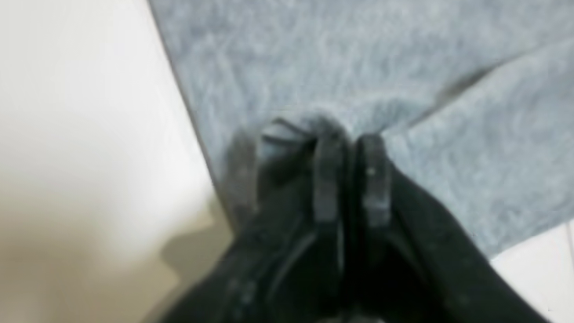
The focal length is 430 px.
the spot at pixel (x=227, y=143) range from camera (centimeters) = 17
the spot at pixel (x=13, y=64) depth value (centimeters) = 18
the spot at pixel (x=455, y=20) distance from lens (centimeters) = 18
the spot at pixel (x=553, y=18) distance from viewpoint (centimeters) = 19
